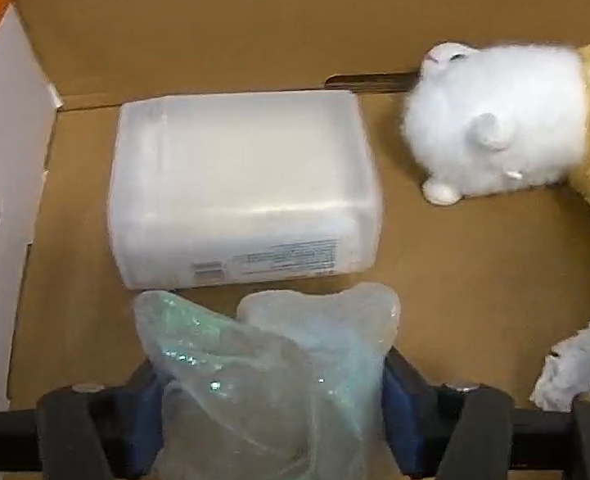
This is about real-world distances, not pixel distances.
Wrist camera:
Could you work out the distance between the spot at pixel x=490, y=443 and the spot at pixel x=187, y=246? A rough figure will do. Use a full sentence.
The spot at pixel x=490, y=443 and the spot at pixel x=187, y=246 sit about 12 centimeters from each other.
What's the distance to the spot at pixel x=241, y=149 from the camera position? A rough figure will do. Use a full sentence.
In this image, the depth of the spot at pixel x=241, y=149 is roughly 20 centimeters.
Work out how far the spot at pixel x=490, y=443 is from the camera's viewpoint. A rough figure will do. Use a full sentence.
Relative to the camera, the spot at pixel x=490, y=443 sits at a depth of 8 centimeters.
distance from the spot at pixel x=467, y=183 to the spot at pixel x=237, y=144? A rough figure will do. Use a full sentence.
A straight line from the spot at pixel x=467, y=183 to the spot at pixel x=237, y=144 would be 8 centimeters long.
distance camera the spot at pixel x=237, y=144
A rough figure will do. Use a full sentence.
The distance between the camera and the spot at pixel x=237, y=144 comes out to 20 centimeters.
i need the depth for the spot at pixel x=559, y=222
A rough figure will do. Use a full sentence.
The spot at pixel x=559, y=222 appears at a camera distance of 23 centimeters.
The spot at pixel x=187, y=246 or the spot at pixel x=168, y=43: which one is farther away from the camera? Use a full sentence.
Given the spot at pixel x=187, y=246 and the spot at pixel x=168, y=43, the farther one from the lens is the spot at pixel x=168, y=43.
